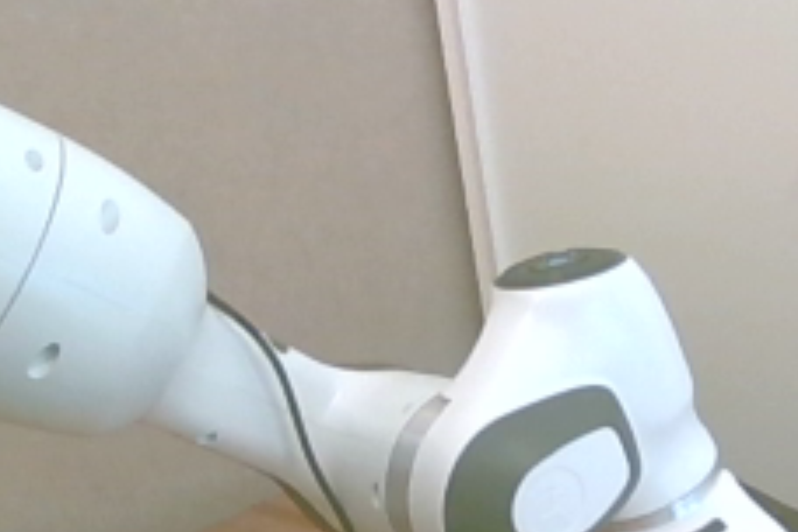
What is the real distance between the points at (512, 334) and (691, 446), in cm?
11.6
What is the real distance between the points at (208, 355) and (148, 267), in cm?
14.1
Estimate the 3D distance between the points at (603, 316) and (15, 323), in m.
0.280
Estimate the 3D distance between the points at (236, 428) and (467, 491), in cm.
12.5
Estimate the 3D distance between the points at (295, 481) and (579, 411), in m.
0.159
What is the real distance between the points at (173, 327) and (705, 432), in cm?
30.4
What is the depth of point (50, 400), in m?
0.497
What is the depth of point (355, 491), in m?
0.674
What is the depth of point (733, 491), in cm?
71.1
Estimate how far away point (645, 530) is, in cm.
69.6
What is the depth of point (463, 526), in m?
0.615
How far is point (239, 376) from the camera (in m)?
0.655
